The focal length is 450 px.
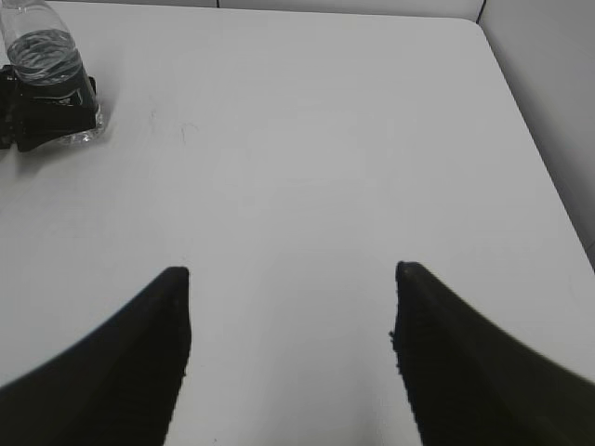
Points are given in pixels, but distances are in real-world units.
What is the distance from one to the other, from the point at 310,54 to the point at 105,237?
0.364 metres

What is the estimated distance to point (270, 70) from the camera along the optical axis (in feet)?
1.953

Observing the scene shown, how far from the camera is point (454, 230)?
443mm

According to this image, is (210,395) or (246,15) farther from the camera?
(246,15)

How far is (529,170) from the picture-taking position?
499 mm

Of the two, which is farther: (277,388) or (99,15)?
(99,15)

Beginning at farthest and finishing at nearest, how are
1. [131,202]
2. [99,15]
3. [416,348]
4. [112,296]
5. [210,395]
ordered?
1. [99,15]
2. [131,202]
3. [112,296]
4. [210,395]
5. [416,348]

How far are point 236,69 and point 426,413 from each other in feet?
1.812

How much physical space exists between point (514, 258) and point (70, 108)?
44.6 cm

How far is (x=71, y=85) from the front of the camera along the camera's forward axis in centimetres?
43.8

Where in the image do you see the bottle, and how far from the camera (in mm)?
[45,52], 410 mm

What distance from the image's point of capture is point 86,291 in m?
0.386

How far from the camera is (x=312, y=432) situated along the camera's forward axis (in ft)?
1.065

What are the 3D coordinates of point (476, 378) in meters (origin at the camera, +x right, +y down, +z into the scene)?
(0.028, 0.028, 0.074)

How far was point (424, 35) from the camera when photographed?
66.4cm

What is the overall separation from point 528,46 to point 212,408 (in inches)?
23.02

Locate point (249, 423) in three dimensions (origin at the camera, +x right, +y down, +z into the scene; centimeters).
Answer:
(-3.6, 15.5, 32.6)

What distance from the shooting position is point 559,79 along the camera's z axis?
0.550 m
